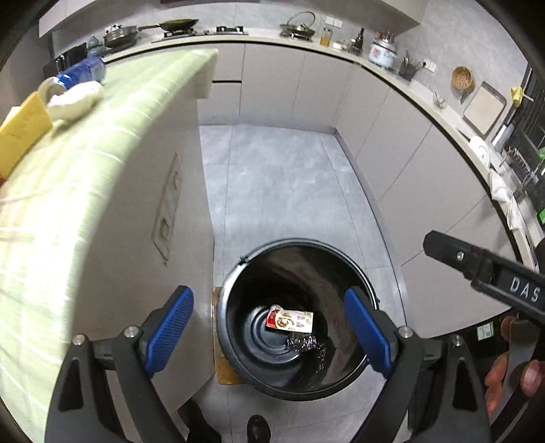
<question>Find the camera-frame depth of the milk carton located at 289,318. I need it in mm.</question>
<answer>455 mm</answer>
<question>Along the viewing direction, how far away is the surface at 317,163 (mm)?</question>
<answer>1481 mm</answer>
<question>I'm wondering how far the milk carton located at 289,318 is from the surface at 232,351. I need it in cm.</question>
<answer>25.1 cm</answer>
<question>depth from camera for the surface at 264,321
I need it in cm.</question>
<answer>47.5 cm</answer>
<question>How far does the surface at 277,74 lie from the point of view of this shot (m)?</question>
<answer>1.223 m</answer>
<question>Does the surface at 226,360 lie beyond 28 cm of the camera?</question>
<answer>Yep</answer>
